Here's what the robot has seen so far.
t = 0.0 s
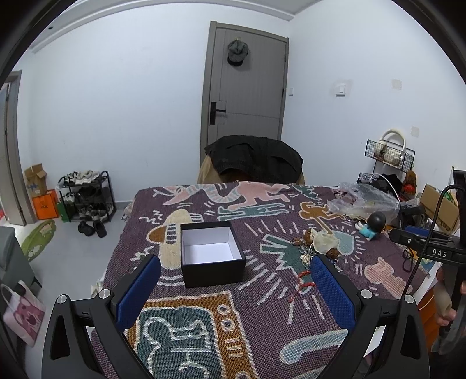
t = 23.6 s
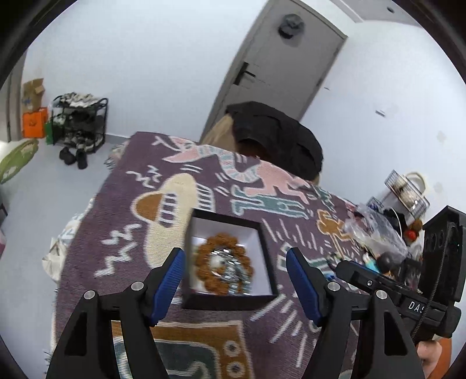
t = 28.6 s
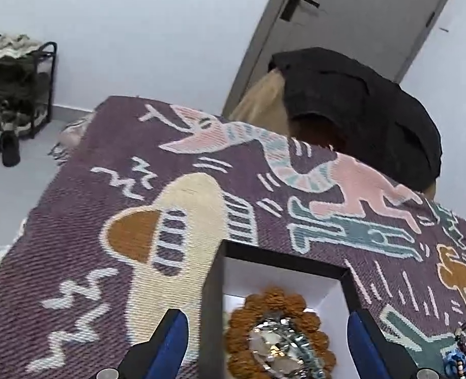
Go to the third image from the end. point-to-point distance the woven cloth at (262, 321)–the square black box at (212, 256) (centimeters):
16.5
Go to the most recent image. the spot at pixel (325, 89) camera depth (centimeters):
61.6
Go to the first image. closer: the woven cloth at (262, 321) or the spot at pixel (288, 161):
woven cloth at (262, 321)
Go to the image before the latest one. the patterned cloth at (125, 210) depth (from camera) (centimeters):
23.9
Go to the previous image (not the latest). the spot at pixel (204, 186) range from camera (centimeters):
37.1
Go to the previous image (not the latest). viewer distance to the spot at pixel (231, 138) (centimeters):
62.6
